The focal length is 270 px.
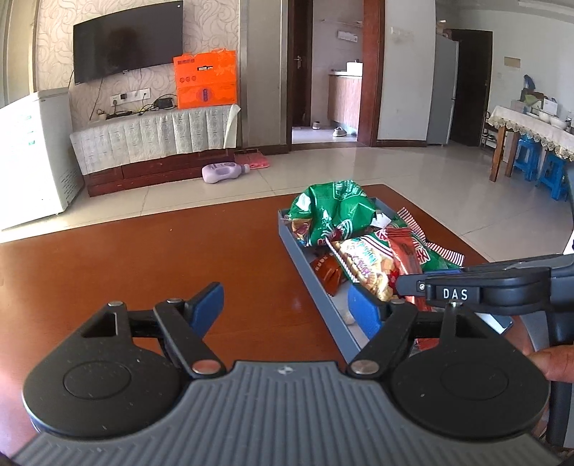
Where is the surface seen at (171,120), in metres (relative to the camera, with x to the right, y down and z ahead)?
(-0.759, -0.664, 1.540)

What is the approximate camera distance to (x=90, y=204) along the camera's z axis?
58.33 inches

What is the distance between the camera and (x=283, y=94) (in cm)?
207.2

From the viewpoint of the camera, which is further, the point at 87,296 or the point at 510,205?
the point at 510,205

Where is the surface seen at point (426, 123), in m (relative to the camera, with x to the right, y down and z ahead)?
(1.667, -1.188, 2.749)

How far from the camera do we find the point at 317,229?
0.969ft

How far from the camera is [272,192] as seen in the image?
1.61 metres

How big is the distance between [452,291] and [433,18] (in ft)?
11.32

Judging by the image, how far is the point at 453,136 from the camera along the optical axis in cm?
356.6

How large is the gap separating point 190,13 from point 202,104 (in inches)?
34.42

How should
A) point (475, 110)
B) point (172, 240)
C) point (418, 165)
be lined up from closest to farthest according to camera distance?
point (172, 240)
point (418, 165)
point (475, 110)

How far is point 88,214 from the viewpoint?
4.471 feet

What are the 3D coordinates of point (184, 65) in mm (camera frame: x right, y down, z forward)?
(-653, -995, 1385)

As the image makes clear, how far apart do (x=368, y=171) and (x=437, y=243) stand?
5.521 feet

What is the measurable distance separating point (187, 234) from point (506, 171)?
10.658 feet

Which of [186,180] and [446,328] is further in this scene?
[186,180]

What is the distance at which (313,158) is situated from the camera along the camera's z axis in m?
2.21

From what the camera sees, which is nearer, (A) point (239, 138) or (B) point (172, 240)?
(B) point (172, 240)

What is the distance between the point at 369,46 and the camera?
2.19 meters

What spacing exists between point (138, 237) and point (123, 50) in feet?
6.34

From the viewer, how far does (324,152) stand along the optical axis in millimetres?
2384

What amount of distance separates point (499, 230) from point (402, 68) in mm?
1979

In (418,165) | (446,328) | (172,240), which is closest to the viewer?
(446,328)
